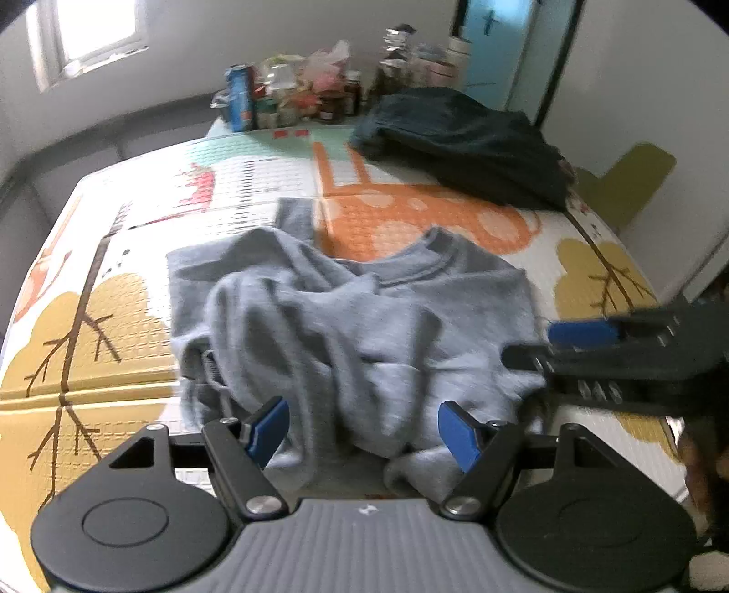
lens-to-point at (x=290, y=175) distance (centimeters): 54.3
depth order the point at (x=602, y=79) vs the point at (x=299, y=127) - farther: point at (x=602, y=79)
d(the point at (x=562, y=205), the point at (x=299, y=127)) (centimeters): 57.8
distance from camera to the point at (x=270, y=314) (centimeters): 20.1
